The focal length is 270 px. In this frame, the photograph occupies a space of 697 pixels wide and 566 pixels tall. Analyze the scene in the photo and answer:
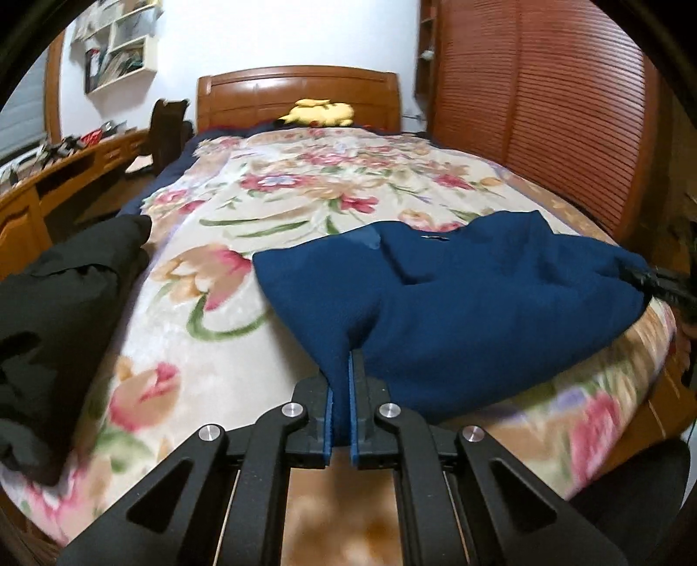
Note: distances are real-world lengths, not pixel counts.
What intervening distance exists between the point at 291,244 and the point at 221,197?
289 millimetres

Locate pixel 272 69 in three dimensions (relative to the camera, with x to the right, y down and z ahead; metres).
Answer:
(-0.451, -1.472, 1.277)

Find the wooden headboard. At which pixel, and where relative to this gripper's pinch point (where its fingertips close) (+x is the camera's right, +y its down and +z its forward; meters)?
[296, 87], offset (-0.293, -1.371, 1.240)

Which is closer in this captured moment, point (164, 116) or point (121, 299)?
point (121, 299)

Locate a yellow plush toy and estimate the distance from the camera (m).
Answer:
(320, 112), 1.353 m

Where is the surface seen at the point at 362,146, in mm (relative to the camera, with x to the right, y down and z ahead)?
(100, -679, 1125)

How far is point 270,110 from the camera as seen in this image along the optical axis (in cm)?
140.3

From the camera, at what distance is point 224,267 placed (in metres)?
0.333

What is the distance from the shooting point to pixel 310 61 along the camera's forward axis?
52.16 inches

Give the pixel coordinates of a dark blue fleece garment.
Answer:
[479,295]

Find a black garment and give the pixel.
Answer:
(57, 313)

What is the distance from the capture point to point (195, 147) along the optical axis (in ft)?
3.761

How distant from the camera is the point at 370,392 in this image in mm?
85

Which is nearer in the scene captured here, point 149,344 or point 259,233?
point 149,344

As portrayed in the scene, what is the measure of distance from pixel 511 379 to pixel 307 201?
1.615ft

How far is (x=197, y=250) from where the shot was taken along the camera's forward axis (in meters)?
0.367

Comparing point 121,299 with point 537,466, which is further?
point 121,299

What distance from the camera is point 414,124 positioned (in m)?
1.769

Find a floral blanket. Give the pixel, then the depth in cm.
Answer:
(261, 217), 45.7 cm

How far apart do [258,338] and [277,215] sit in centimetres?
29.0

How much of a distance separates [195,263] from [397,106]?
75.46 inches

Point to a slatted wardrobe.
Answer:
[544, 109]

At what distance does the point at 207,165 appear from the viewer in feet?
2.854
